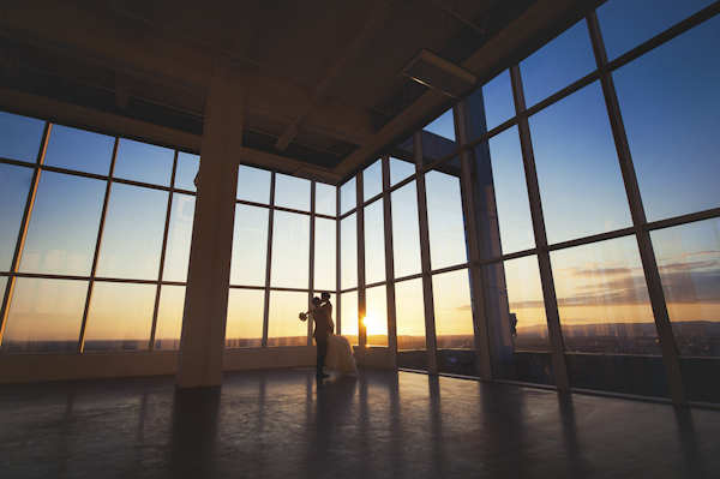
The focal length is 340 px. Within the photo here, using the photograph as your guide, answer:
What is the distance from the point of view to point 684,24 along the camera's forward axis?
450cm

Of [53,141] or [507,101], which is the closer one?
[507,101]

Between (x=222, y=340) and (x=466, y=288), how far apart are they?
4766 millimetres

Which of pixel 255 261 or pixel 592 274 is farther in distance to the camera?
pixel 255 261

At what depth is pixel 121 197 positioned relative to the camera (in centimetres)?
870

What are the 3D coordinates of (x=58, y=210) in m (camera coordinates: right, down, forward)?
(-7.10, -0.68, 8.04)

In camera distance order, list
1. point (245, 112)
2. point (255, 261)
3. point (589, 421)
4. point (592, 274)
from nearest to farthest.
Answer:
1. point (589, 421)
2. point (592, 274)
3. point (245, 112)
4. point (255, 261)

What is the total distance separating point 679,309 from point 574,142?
2788mm

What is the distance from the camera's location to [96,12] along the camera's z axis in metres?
6.43

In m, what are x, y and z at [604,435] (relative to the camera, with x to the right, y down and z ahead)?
(1.99, 1.59, 2.79)

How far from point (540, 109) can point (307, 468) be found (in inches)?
251

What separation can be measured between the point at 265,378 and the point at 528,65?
7.80m

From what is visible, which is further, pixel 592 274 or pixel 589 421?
pixel 592 274

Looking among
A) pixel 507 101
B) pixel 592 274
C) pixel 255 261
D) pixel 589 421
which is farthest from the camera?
pixel 255 261

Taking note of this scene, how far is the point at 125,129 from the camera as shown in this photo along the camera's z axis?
865 centimetres

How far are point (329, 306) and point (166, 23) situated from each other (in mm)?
6380

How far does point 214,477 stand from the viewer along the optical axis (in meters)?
1.97

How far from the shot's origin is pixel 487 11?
639cm

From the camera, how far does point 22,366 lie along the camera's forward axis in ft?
22.9

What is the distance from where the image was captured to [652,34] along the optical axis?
4.78 m

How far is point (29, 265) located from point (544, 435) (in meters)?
10.1

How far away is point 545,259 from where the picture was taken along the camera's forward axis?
18.3ft

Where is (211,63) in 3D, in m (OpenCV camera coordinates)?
(-3.17, -3.77, 7.30)
